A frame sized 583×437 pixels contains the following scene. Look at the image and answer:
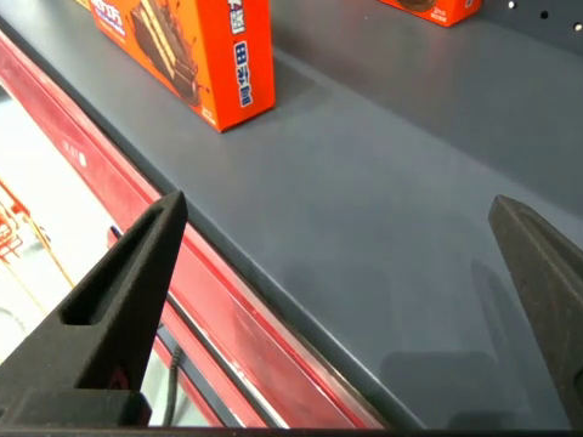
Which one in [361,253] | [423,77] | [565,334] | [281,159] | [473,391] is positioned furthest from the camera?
[423,77]

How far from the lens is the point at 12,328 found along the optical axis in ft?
3.771

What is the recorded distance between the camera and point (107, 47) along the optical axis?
30.9cm

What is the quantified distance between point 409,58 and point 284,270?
20.1 centimetres

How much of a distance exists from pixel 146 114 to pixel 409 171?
0.166m

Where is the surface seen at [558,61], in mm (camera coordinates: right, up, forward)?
(204, 121, 287)

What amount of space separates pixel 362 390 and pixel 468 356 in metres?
0.043

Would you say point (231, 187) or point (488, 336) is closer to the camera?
point (488, 336)

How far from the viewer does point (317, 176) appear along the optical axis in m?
0.213

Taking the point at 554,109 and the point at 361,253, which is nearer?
the point at 361,253

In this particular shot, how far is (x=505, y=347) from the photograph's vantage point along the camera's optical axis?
0.489ft

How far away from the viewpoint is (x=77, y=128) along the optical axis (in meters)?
0.239

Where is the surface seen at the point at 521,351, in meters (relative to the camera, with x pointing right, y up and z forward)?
(0.090, -0.052, 0.148)

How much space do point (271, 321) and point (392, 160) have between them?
11.4 cm

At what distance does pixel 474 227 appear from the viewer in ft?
0.613

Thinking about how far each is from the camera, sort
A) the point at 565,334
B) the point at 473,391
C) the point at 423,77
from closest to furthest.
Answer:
the point at 565,334, the point at 473,391, the point at 423,77

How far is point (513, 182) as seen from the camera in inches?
8.11

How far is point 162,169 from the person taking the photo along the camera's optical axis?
0.218 m

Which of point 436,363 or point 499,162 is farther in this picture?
point 499,162

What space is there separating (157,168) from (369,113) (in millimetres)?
132

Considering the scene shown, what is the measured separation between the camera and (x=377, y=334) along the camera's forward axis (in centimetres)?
15.4

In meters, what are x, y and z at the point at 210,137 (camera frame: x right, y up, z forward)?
(-0.047, 0.048, 0.236)
